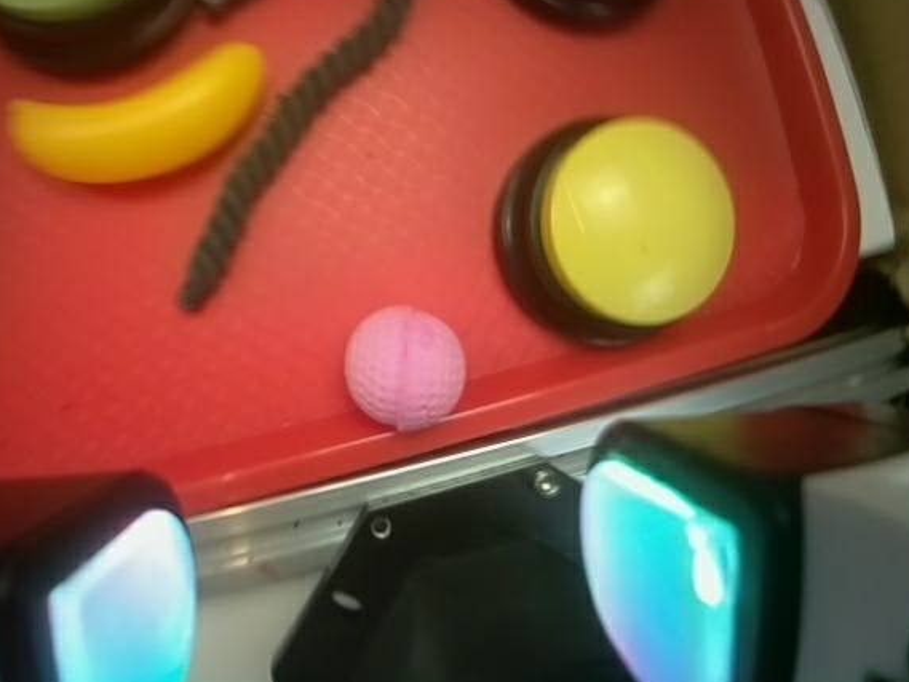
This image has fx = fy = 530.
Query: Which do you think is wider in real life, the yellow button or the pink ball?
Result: The yellow button
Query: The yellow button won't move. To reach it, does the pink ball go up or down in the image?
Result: Up
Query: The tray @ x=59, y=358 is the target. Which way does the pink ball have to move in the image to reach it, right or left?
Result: Left
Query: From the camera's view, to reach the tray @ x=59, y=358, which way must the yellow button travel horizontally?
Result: Left
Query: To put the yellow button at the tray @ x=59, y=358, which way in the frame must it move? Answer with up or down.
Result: Down
